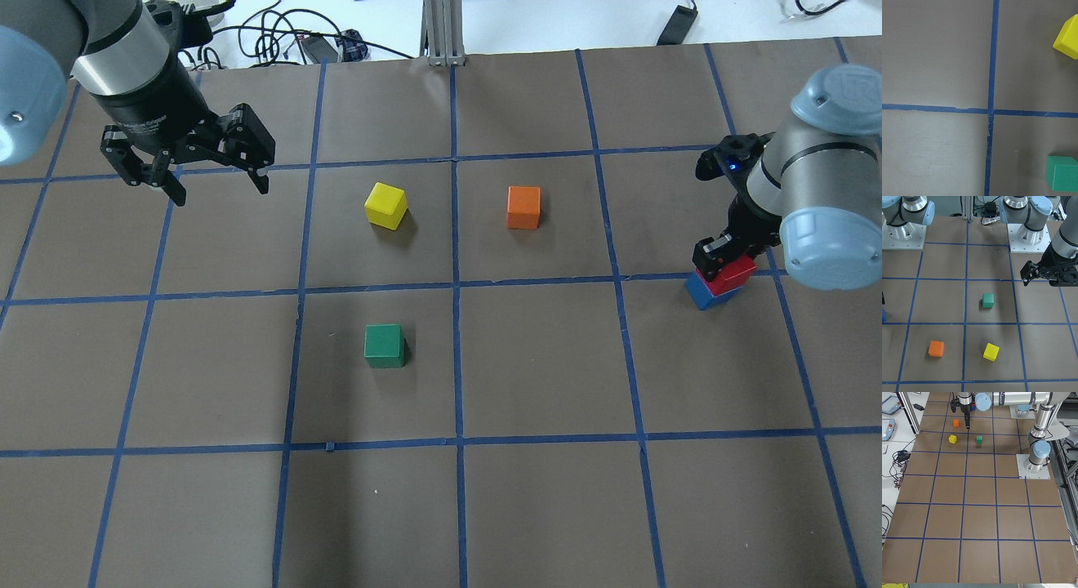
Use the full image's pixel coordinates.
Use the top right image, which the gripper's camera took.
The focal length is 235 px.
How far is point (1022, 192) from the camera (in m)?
0.464
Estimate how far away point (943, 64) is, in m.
0.410
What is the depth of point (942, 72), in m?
0.412
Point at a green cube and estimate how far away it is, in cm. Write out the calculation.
Location: (1064, 173)
Opposite edges: (1062, 191), (1064, 156)
Size in pixels = sqrt((1064 - 1062)^2 + (191 - 156)^2) = 35 px
Physical size: about 6.6 cm
Depth = focal length * physical size / size in pixels = 235 * 6.6 / 35 = 44.3 cm
